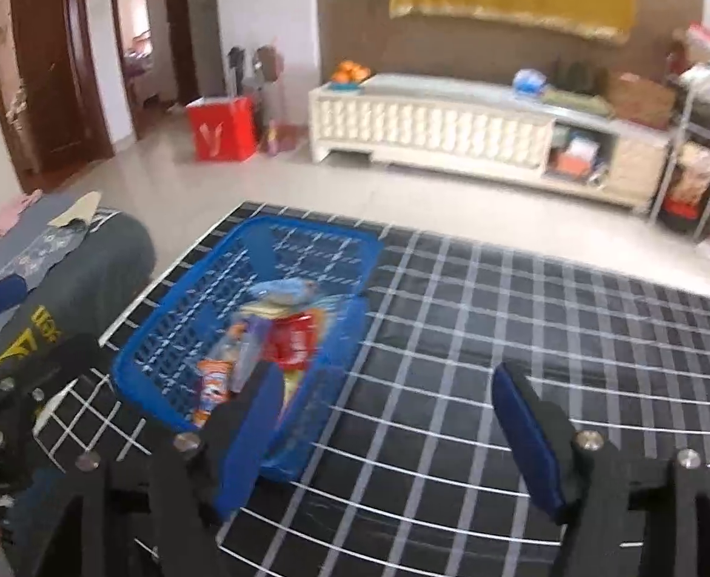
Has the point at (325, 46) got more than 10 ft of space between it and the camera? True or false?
False
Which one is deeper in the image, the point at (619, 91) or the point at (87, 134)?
The more distant is the point at (87, 134).
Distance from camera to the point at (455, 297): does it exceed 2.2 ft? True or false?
False
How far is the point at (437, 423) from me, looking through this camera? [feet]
1.2 ft or so.
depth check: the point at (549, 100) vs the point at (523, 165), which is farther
It's the point at (523, 165).
